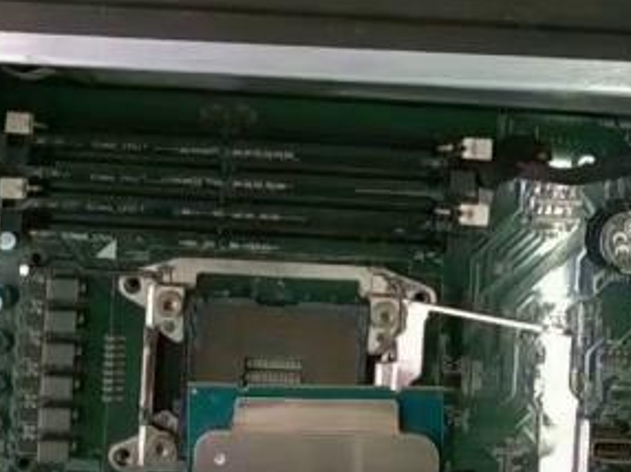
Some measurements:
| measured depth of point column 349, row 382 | 11 inches |
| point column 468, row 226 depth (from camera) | 11 inches |
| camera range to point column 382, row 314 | 11 inches |
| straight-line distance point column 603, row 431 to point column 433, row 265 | 3 inches |
